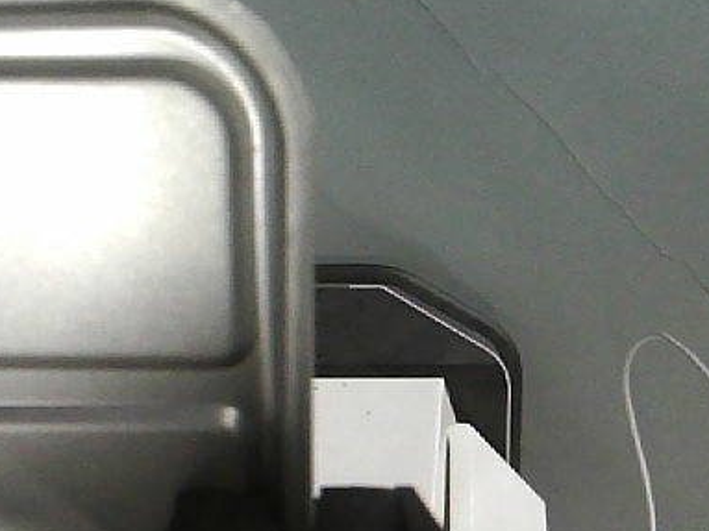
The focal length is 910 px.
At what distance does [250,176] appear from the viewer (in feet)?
0.357

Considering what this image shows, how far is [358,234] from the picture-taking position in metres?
1.078

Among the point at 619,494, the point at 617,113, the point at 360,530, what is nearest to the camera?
the point at 360,530

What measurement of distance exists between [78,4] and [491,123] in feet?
2.786

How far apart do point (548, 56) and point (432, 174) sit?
160 millimetres

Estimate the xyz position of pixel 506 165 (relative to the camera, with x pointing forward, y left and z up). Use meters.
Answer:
(0.932, -0.152, 0.100)

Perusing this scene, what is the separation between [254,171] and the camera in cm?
10.8

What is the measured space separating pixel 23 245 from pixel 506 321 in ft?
3.082

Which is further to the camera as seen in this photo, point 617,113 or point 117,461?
point 617,113

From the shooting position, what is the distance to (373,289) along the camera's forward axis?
3.207 ft

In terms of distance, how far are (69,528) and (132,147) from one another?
0.163 feet

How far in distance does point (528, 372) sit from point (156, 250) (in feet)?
3.294

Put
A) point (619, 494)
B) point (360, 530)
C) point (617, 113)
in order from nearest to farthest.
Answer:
point (360, 530)
point (617, 113)
point (619, 494)

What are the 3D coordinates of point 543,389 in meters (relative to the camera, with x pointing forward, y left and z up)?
(1.098, -0.224, -0.149)

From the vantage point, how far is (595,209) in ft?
3.078

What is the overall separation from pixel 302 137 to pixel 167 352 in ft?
0.107

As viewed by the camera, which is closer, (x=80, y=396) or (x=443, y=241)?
(x=80, y=396)

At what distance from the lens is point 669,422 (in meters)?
1.070

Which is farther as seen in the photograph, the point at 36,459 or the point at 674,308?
the point at 674,308

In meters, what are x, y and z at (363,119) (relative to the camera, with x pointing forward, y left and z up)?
(0.970, -0.009, 0.155)

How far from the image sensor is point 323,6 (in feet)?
3.100

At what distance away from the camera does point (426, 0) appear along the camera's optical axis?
3.049 ft

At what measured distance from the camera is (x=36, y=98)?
0.348 feet
